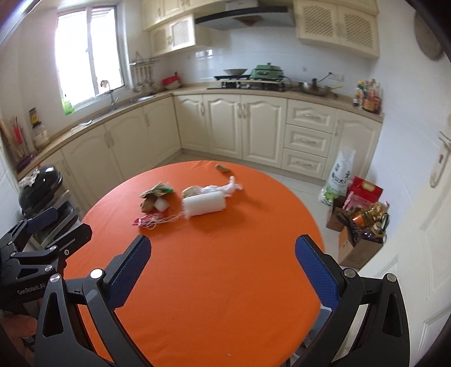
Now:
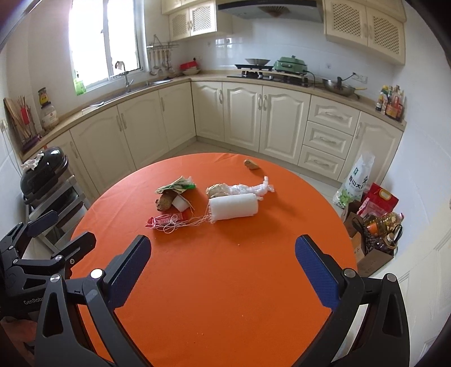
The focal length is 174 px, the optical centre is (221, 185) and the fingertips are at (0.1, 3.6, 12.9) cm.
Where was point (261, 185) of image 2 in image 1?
[229, 184]
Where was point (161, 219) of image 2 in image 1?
[145, 219]
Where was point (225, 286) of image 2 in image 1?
[198, 269]
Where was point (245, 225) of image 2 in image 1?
[216, 219]
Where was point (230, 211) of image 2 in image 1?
[201, 208]
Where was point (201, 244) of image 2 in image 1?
[177, 236]
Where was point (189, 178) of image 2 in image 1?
[167, 183]
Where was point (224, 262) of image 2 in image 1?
[197, 249]
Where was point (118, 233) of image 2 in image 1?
[111, 233]
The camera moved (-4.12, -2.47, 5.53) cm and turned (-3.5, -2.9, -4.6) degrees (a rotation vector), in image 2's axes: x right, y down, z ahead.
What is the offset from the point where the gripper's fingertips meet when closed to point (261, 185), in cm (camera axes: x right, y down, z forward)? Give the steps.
In image 1: (229, 184)
Lens distortion: small
Corrected for the turn = (229, 184) rotated by (3.5, 2.9, 4.6) degrees = (238, 174)
Parallax in x = 238 - 261 = -23 px
Pixels from centre = 238 - 221 = 17 px
Depth = (focal length × move right - pixels from centre × move ahead) / parallax = (174 × (-4.12) - 17 × 5.53) / (-23) = (-716.88 - 94.01) / (-23) = -810.89 / (-23) = 35.3 cm
Right of the camera = (x - centre x) × depth / focal length = (261 - 221) × 35.3 / 174 = 8.1 cm
Down from the camera = (y - centre y) × depth / focal length = (185 - 185) × 35.3 / 174 = 0.0 cm
From the fingertips = (right, down, depth) - fingertips = (8.1, 0.0, 35.3) - (0.1, 3.6, 12.9) = (8.0, -3.6, 22.4) cm
Between the fingers? no
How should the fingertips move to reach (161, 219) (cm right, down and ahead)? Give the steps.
In image 1: (145, 219)
Lens distortion: small
Corrected for the turn = (145, 219) rotated by (3.5, 2.9, 4.6) degrees = (154, 202)
Parallax in y = 202 - 219 = -17 px
Pixels from centre = 202 - 185 = 17 px
Depth = (focal length × move down - pixels from centre × move ahead) / parallax = (174 × (-2.47) - 17 × 5.53) / (-17) = (-429.78 - 94.01) / (-17) = -523.79 / (-17) = 30.8 cm
Right of the camera ≈ -11.2 cm
Down from the camera ≈ 6.4 cm
From the fingertips = (right, down, depth) - fingertips = (-11.2, 6.4, 30.8) - (0.1, 3.6, 12.9) = (-11.3, 2.8, 17.9) cm
Between the fingers? no
